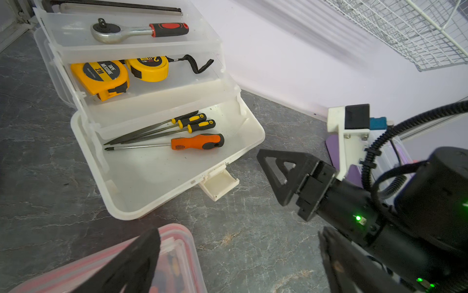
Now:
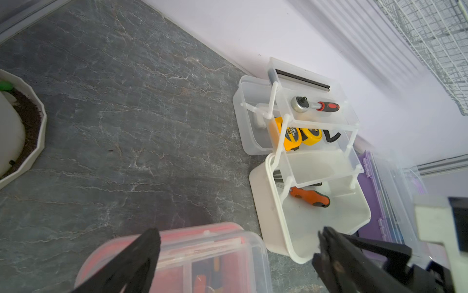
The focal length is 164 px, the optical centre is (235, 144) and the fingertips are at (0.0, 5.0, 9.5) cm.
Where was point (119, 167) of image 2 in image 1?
[77, 199]
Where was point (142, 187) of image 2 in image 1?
[104, 213]
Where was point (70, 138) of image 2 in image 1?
[20, 181]
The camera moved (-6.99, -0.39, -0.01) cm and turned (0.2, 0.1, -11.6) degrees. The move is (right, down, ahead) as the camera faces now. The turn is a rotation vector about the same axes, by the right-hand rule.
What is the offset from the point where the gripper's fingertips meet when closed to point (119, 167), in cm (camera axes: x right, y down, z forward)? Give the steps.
Match in image 1: (77, 199)
Lens distortion: small
Corrected for the turn = (77, 199) rotated by (-0.2, -0.1, 11.6) degrees = (68, 167)
Parallax in x = 68 - 119 = -51 px
Pixels from centre = 68 - 235 = -167 px
Depth = (focal length · move right - pixels from centre · move ahead) / parallax = (164 · (-6.99) - (-167) · (-0.01)) / (-51) = (-1146.36 - 1.67) / (-51) = -1148.03 / (-51) = 22.5 cm
Right of the camera ≈ -16.0 cm
Down from the camera ≈ 3.0 cm
Offset = (right, down, depth) - fingertips = (-16.0, 3.0, 22.5) - (0.0, 5.0, 9.5) = (-16.0, -2.0, 13.0) cm
Is that point where the fingertips would close? no
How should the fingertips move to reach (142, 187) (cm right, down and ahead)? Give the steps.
Match in image 1: (104, 213)
Lens distortion: small
Corrected for the turn = (104, 213) rotated by (-0.2, -0.1, 11.6) degrees = (92, 186)
Parallax in x = 92 - 142 = -50 px
Pixels from centre = 92 - 235 = -143 px
Depth = (focal length · move right - pixels from centre · move ahead) / parallax = (164 · (-6.99) - (-143) · (-0.01)) / (-50) = (-1146.36 - 1.43) / (-50) = -1147.79 / (-50) = 23.0 cm
Right of the camera ≈ -13.1 cm
Down from the camera ≈ 5.7 cm
Offset = (right, down, depth) - fingertips = (-13.1, 5.7, 23.0) - (0.0, 5.0, 9.5) = (-13.1, 0.7, 13.5) cm
Is that point where the fingertips would close? no
